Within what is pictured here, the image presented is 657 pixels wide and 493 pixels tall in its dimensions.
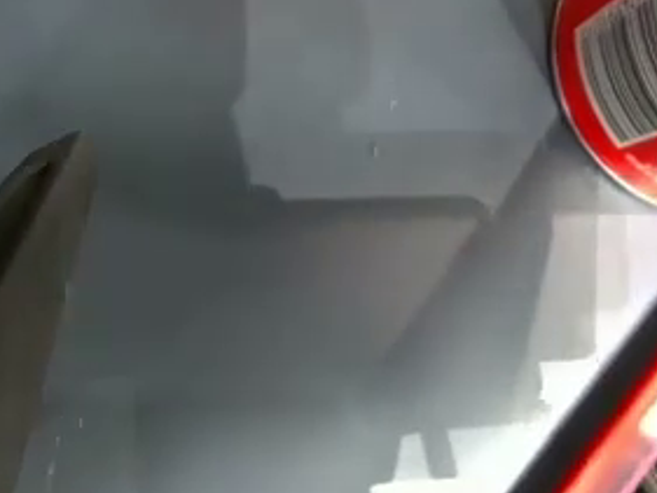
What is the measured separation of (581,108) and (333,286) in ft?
0.21

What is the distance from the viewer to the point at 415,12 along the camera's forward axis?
0.16m

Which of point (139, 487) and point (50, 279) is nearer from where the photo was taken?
point (50, 279)

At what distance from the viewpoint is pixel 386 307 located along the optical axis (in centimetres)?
15.9

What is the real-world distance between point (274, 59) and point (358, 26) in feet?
0.06

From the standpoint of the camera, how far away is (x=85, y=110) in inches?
6.14

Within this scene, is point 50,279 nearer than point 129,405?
Yes

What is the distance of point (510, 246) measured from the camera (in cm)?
16.2

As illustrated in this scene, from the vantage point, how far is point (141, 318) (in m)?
0.15

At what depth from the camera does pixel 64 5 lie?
0.513ft

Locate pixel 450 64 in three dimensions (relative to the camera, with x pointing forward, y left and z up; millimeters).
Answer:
(162, -26, 39)

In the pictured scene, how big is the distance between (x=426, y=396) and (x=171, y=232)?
6.2 cm

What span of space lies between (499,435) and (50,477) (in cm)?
9.0

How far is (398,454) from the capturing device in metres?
0.16

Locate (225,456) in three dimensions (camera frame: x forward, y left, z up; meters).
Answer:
(0.155, 0.020, -0.041)

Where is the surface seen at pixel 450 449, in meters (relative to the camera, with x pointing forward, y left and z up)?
(0.159, -0.025, -0.041)

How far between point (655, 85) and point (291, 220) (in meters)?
0.07

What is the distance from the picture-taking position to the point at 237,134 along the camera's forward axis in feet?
0.52

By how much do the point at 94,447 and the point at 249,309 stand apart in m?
0.04

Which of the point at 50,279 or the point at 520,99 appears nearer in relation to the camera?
the point at 50,279

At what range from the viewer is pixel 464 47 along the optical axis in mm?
163
